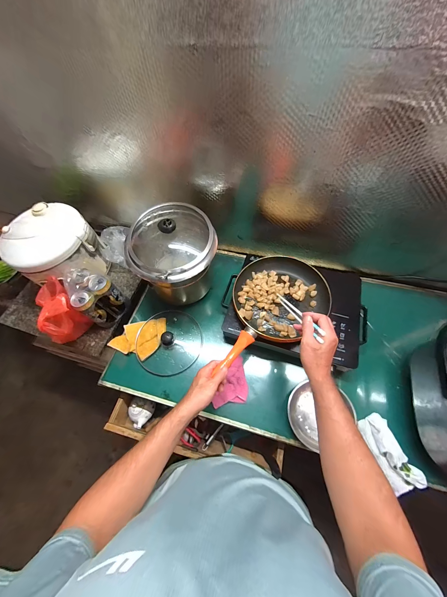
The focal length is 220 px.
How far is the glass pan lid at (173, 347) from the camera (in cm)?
70.9
